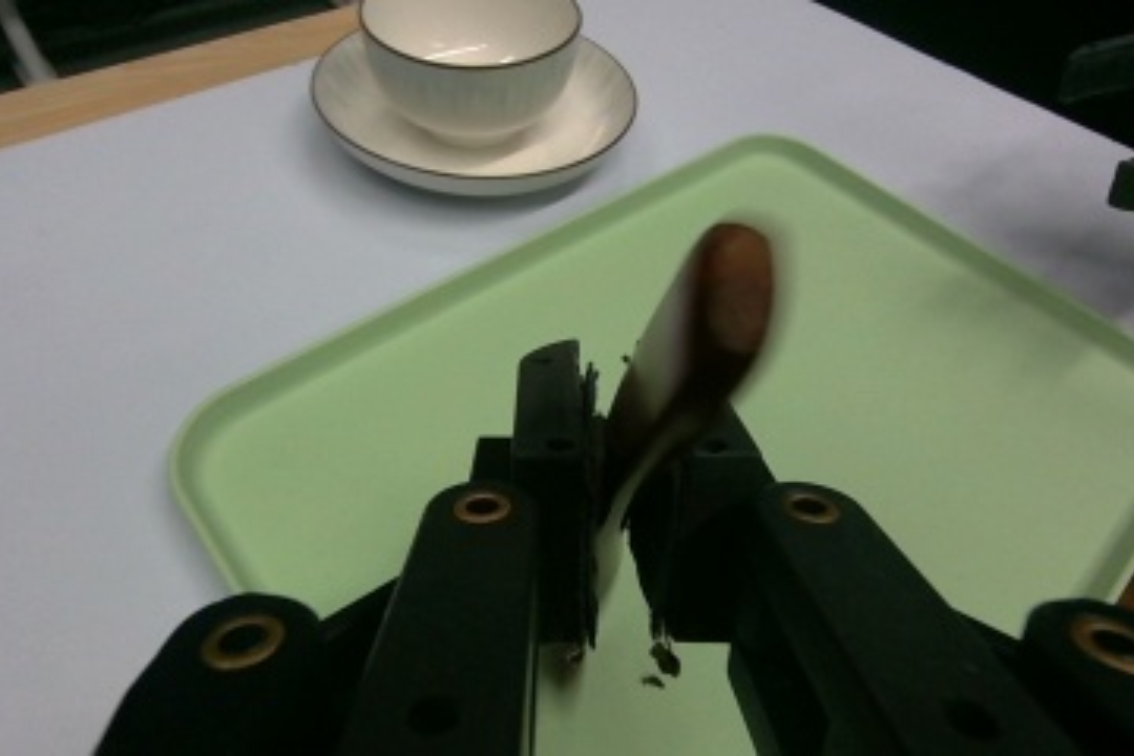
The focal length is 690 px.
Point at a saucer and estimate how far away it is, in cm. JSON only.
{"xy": [562, 146], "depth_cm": 38.7}
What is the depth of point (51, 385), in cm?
27.4
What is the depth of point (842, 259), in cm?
36.2
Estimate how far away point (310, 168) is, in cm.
37.5
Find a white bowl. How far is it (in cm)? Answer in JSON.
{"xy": [480, 45], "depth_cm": 39.9}
